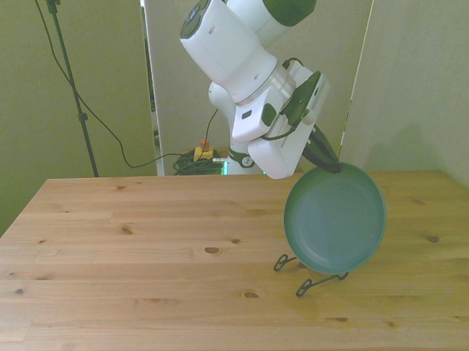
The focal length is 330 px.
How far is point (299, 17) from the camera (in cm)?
47.3
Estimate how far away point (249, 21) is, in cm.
48.5
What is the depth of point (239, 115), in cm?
51.5
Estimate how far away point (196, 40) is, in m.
0.445
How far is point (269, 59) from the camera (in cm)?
47.1
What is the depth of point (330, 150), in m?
0.569
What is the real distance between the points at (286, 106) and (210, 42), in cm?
14.8
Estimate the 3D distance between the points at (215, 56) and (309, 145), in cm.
21.1
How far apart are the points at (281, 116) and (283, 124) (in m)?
0.021
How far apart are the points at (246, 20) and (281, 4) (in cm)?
5.3
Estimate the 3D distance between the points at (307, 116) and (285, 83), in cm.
8.4
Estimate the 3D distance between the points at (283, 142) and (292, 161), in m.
0.032
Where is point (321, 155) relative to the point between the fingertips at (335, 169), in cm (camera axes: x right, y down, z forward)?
-3.6, -2.0, -3.3
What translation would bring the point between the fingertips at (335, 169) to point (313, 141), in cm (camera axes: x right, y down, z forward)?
-5.3, -4.1, -4.0
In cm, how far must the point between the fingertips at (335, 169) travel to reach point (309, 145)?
8.4
